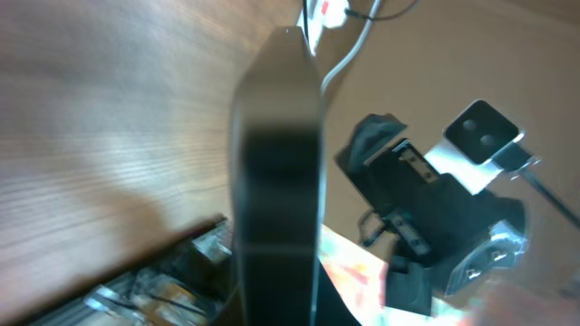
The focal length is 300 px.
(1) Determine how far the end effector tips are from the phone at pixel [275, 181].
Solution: 5.5 cm.
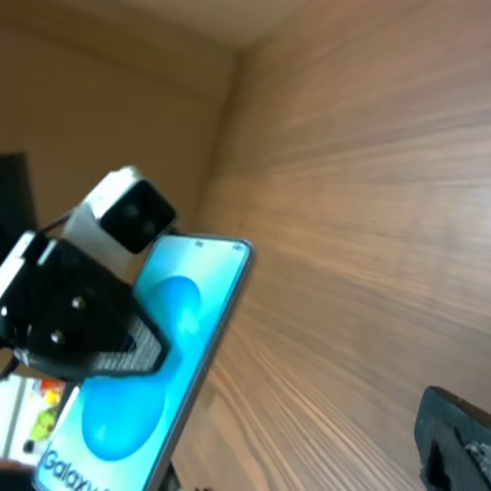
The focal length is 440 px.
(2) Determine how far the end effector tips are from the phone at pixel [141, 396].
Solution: 11.6 cm.
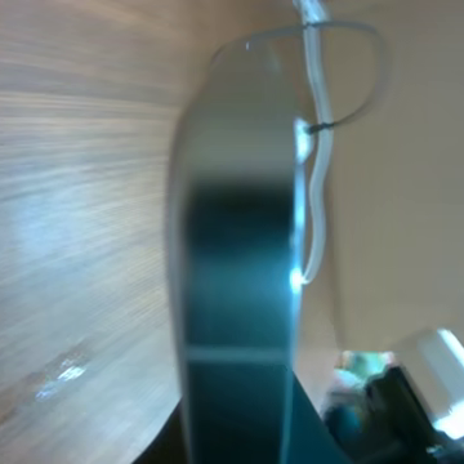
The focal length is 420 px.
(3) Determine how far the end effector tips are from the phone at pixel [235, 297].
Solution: 5.2 cm.
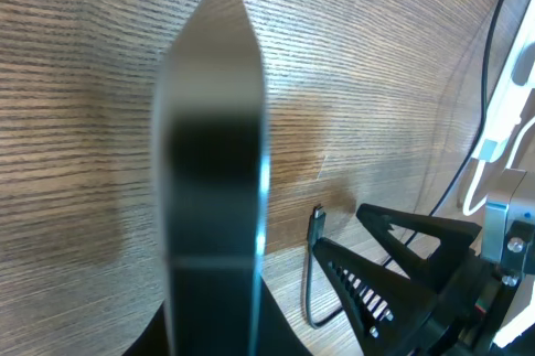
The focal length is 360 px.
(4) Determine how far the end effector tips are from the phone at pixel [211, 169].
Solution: 5.7 cm.
